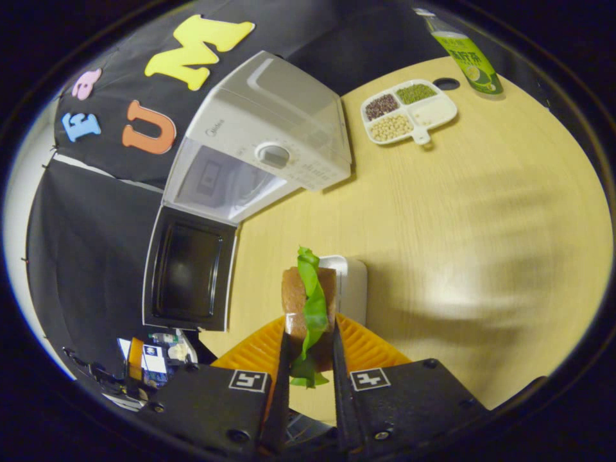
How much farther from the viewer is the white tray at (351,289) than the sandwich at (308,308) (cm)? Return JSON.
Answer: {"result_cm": 9}
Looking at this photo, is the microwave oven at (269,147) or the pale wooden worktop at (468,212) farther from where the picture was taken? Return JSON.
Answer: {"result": "microwave oven"}
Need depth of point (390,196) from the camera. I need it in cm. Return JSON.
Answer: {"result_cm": 25}
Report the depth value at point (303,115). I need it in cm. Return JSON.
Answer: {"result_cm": 25}
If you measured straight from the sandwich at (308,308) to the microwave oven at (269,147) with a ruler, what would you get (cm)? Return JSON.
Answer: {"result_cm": 21}
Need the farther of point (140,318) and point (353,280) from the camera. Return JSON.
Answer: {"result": "point (140,318)"}
